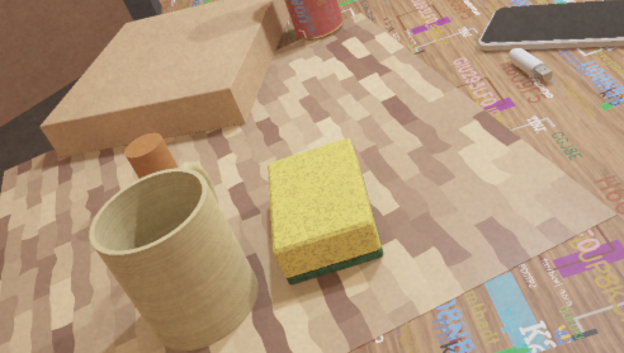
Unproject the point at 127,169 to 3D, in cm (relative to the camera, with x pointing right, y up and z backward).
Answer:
(-16.8, 0.7, -60.6)

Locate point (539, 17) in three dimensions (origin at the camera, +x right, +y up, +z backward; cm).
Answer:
(20.1, 14.0, -57.2)

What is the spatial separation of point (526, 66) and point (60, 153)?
450 millimetres

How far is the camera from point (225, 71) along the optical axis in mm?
610

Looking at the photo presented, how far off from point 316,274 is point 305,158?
9.3 cm

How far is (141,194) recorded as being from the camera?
0.419 metres

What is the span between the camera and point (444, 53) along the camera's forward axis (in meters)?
0.590

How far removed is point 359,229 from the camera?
1.312 feet

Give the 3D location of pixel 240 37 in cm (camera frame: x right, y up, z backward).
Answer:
(-7.2, 14.0, -66.3)

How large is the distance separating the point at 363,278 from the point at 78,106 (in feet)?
1.258

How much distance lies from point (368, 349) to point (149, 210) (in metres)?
0.165

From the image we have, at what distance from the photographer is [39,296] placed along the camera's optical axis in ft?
1.634

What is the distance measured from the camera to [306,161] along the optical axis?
46.8 cm

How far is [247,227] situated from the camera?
0.483 m

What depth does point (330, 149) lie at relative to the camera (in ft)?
1.545

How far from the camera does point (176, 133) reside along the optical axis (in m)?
0.624
